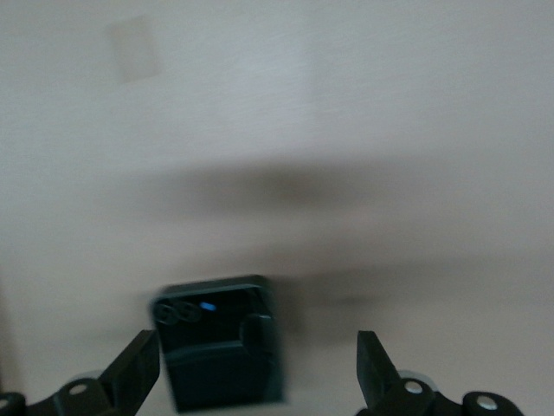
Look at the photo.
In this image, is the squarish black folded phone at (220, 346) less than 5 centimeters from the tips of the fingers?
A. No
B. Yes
B
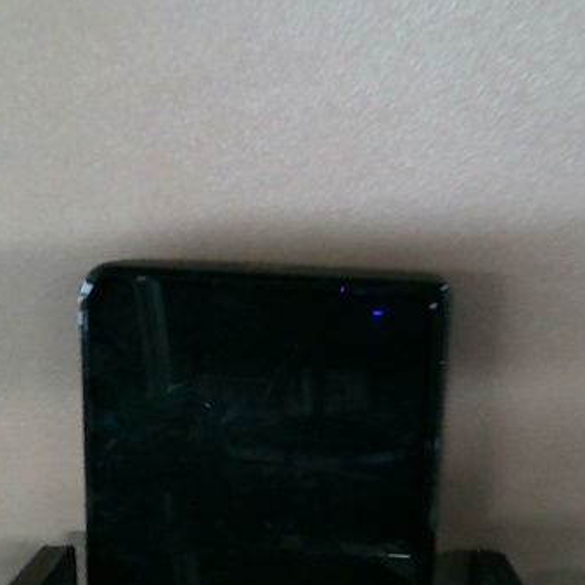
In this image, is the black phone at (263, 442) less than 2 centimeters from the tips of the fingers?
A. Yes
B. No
B
